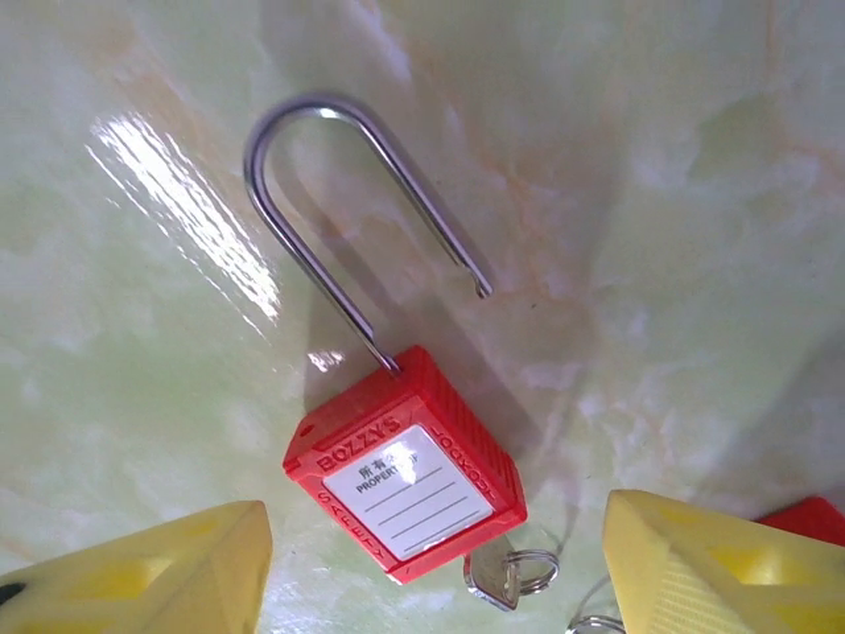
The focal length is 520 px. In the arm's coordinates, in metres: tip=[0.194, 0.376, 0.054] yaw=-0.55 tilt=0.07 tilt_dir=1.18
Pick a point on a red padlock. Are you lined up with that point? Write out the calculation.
Red padlock: at (403, 482)
Spot straight below the gripper: (435, 449)
Gap right in the picture ≈ -0.007 m
Gap up in the picture ≈ -0.009 m
Picture right, in the arm's axes = (cos(yaw), sin(yaw)) = (cos(-0.55), sin(-0.55)) = (0.853, -0.523)
Picture up, in the arm's axes = (-sin(yaw), cos(yaw)) = (0.523, 0.853)
Move = gap right * picture right + gap up * picture up = -0.007 * (0.853, -0.523) + (-0.009) * (0.523, 0.853) = (-0.011, -0.004) m
New position = tip + move = (0.194, 0.376) + (-0.011, -0.004) = (0.183, 0.372) m
Length of the move = sqrt((-0.011)^2 + (-0.004)^2) = 0.012 m
Lined up (within 0.02 m)? 0.012 < 0.02, so yes
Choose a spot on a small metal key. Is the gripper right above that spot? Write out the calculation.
Small metal key: at (491, 577)
Spot straight below the gripper: (435, 449)
Gap right in the picture ≈ 0.016 m
Gap up in the picture ≈ -0.058 m
Picture right, in the arm's axes = (cos(yaw), sin(yaw)) = (cos(-0.55), sin(-0.55)) = (0.853, -0.523)
Picture up, in the arm's axes = (-sin(yaw), cos(yaw)) = (0.523, 0.853)
Move = gap right * picture right + gap up * picture up = 0.016 * (0.853, -0.523) + (-0.058) * (0.523, 0.853) = (-0.017, -0.058) m
New position = tip + move = (0.194, 0.376) + (-0.017, -0.058) = (0.177, 0.318) m
Length of the move = sqrt((-0.017)^2 + (-0.058)^2) = 0.060 m
Lined up (within 0.02 m)? 0.060 >= 0.02, so no
